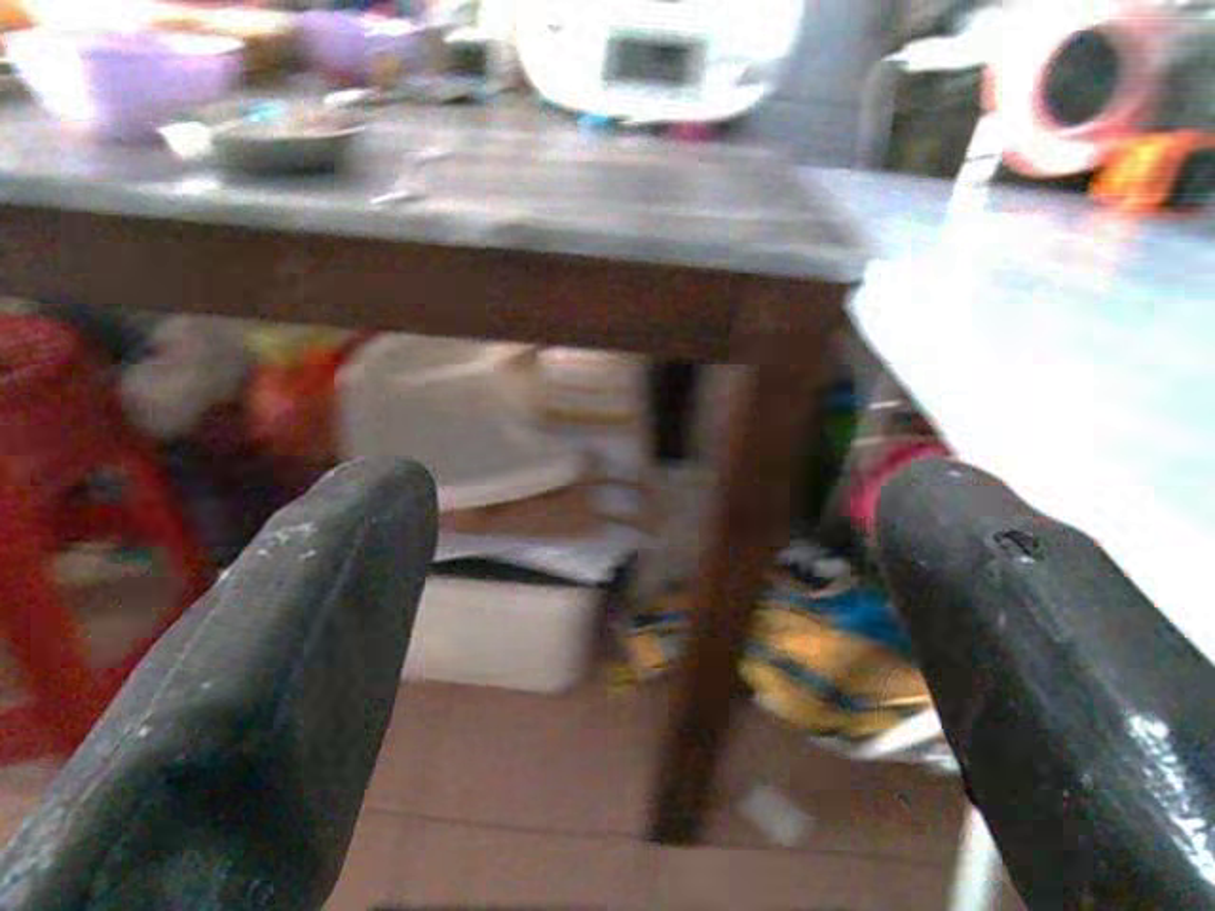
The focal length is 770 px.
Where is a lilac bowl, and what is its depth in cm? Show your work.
Pixel: (348, 46)
Opposite edges: (303, 45), (420, 53)
Size in the image = √((420 − 303)² + (53 − 45)²) = 117 px
Actual size ≈ 13.4 cm
Distance = focal length × actual size / size in the image = 770 × 13.4 / 117 = 88.2 cm
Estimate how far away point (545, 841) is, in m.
0.87
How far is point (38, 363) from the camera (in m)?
0.81
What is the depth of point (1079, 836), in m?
0.06
